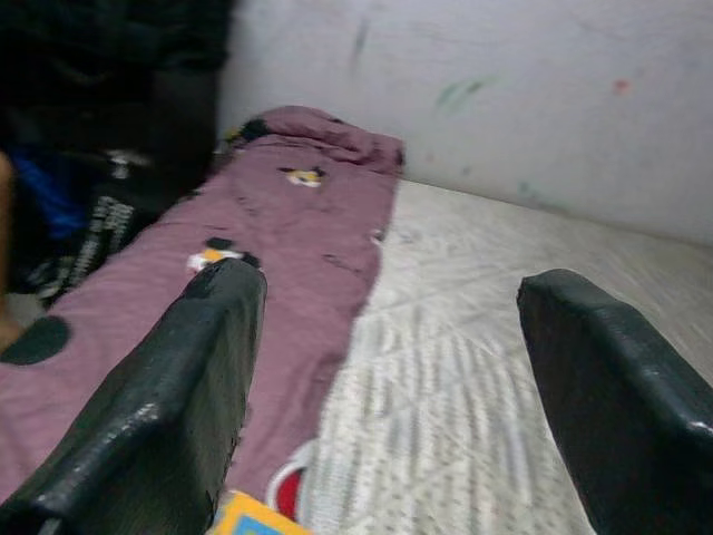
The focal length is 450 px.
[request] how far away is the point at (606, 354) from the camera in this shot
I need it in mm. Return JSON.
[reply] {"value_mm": 68}
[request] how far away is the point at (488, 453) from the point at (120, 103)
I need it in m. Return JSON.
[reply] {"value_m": 0.980}
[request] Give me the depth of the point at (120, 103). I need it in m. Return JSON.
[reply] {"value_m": 0.984}
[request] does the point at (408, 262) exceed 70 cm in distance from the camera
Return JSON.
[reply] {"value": true}
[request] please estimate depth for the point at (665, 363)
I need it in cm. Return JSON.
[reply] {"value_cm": 6.3}
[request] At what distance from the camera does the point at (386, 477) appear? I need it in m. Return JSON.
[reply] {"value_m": 0.488}
